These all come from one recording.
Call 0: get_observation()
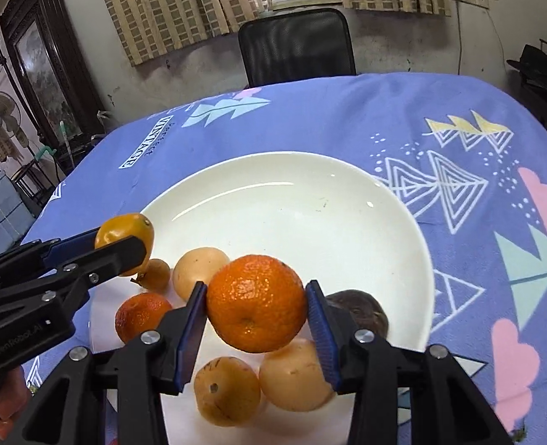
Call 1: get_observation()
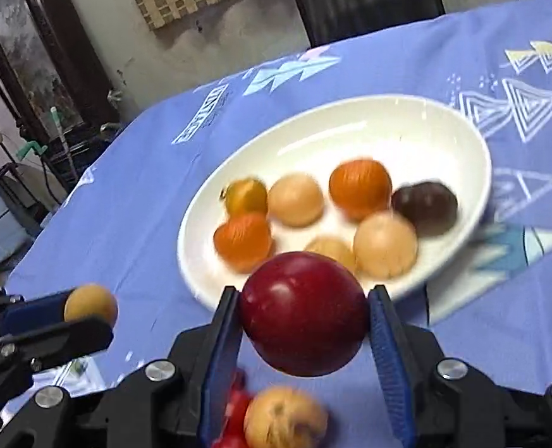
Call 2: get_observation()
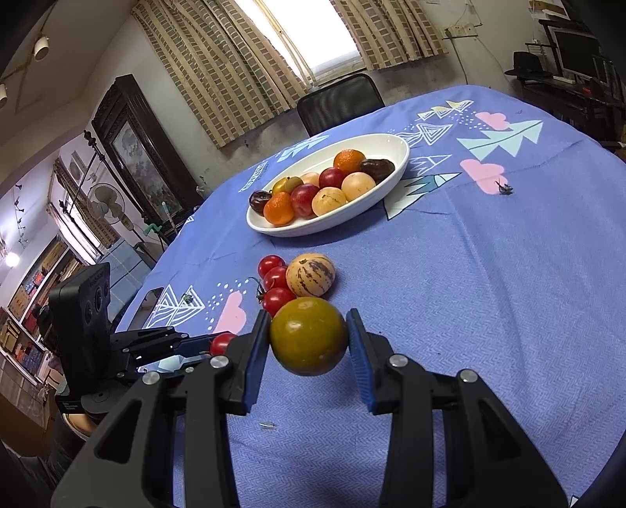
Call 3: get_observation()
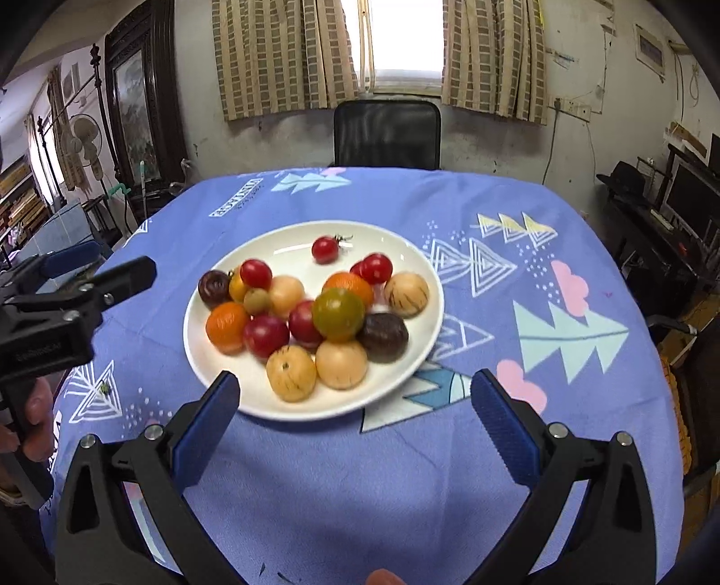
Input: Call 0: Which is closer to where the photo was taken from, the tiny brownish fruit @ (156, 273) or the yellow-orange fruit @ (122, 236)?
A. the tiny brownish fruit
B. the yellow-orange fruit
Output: B
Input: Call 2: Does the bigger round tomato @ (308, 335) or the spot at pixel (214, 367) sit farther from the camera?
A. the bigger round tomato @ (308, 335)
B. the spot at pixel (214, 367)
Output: A
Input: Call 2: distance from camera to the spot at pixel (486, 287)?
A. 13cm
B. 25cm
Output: A
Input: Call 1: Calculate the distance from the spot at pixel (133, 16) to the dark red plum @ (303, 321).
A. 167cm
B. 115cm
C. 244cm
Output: A
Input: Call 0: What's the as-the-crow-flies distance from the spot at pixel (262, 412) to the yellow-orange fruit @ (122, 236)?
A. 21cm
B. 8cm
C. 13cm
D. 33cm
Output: C
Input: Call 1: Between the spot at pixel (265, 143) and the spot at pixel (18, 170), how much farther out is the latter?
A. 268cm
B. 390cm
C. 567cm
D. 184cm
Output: D
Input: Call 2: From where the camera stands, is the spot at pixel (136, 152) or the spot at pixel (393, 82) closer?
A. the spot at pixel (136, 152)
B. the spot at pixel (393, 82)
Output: B
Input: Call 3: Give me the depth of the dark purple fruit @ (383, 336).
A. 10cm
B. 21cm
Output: B
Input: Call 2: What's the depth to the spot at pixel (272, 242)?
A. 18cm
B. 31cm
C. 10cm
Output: B
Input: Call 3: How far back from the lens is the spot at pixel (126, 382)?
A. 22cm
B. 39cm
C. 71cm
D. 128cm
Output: A
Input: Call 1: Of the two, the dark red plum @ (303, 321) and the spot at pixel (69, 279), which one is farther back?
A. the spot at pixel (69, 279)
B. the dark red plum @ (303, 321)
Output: A
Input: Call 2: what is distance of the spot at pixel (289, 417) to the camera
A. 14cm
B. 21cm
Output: A
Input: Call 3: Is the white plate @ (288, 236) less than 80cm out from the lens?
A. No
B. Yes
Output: B
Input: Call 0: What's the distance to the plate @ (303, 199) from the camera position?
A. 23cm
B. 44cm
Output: A
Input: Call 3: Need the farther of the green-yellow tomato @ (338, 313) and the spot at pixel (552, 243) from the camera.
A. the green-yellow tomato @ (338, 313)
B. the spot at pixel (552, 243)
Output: B
